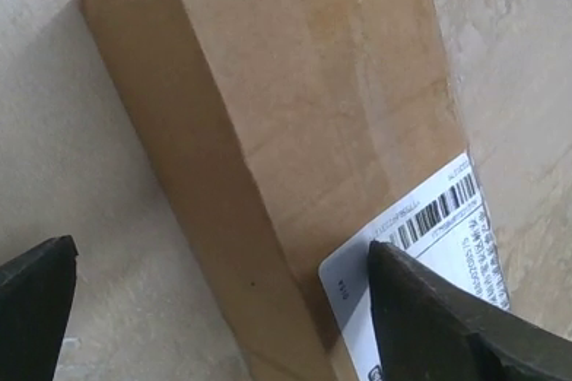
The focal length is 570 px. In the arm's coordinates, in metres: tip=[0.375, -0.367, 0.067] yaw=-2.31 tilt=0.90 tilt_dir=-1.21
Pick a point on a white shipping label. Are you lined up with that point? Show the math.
White shipping label: at (438, 241)
Where the gripper would land if lowered vertically: (148, 219)
Gap right in the picture ≈ 0.065 m
Gap up in the picture ≈ -0.002 m
Picture right, in the arm's axes = (cos(yaw), sin(yaw)) = (cos(-2.31), sin(-2.31)) = (-0.674, -0.739)
Picture up, in the arm's axes = (-sin(yaw), cos(yaw)) = (0.739, -0.674)
Move = gap right × picture right + gap up × picture up = 0.065 × (-0.674, -0.739) + (-0.002) × (0.739, -0.674) = (-0.045, -0.047) m
Goal = tip + move = (0.375, -0.367) + (-0.045, -0.047) = (0.330, -0.414) m
Distance to move = √((-0.045)² + (-0.047)²) = 0.065 m
Lined up (within 0.02 m)? 0.065 ≥ 0.02, so no
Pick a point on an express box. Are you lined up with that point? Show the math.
Express box: at (299, 95)
Where the gripper would land if lowered vertically: (148, 219)
Gap right in the picture ≈ 0.011 m
Gap up in the picture ≈ 0.040 m
Picture right, in the arm's axes = (cos(yaw), sin(yaw)) = (cos(-2.31), sin(-2.31)) = (-0.674, -0.739)
Picture up, in the arm's axes = (-sin(yaw), cos(yaw)) = (0.739, -0.674)
Move = gap right × picture right + gap up × picture up = 0.011 × (-0.674, -0.739) + 0.040 × (0.739, -0.674) = (0.022, -0.035) m
Goal = tip + move = (0.375, -0.367) + (0.022, -0.035) = (0.397, -0.402) m
Distance to move = √(0.022² + (-0.035)²) = 0.041 m
Lined up (within 0.02 m)? 0.041 ≥ 0.02, so no
